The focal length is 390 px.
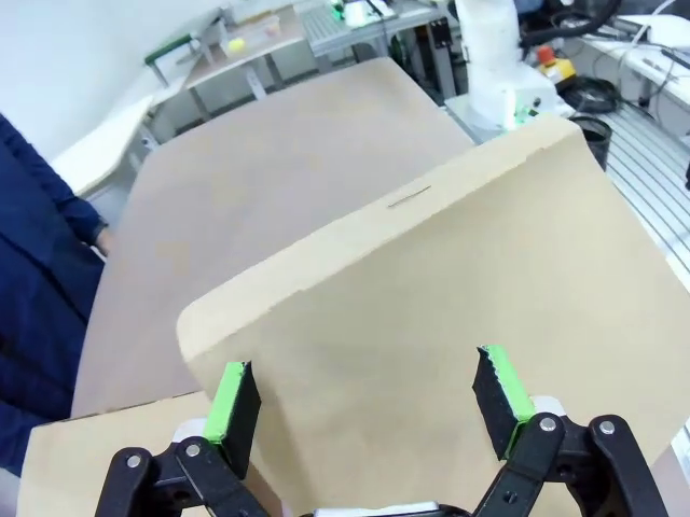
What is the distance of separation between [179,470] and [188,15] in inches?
138.07

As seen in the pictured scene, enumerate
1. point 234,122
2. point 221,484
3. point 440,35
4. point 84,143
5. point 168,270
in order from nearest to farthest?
1. point 221,484
2. point 168,270
3. point 234,122
4. point 84,143
5. point 440,35

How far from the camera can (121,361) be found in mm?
416

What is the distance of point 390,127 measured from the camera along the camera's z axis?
22.59 inches

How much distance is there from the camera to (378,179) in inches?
19.42

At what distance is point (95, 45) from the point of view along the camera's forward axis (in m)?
2.205

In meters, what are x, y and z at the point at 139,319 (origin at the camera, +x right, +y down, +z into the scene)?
(-0.265, 0.071, 0.456)

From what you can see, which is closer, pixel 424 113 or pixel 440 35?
pixel 424 113

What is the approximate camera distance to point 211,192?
23.64 inches

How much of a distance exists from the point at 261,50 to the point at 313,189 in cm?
155.9

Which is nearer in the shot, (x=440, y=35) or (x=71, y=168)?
(x=71, y=168)

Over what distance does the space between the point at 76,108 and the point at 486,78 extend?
8.401 feet

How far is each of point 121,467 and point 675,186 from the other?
2.550 feet

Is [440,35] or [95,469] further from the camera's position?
[440,35]

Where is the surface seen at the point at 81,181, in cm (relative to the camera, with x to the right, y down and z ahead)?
(-83.0, -26.1, 101.9)

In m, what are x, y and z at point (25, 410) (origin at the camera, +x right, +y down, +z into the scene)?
(-0.438, 0.201, 0.378)

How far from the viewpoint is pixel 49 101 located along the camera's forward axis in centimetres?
177.2

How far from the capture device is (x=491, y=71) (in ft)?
2.060

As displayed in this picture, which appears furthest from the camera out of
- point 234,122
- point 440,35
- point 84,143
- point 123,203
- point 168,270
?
point 440,35

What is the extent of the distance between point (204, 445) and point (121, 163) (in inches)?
47.63

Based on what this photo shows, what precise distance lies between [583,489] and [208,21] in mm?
3109

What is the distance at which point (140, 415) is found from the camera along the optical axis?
255mm

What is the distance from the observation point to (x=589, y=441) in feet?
0.266
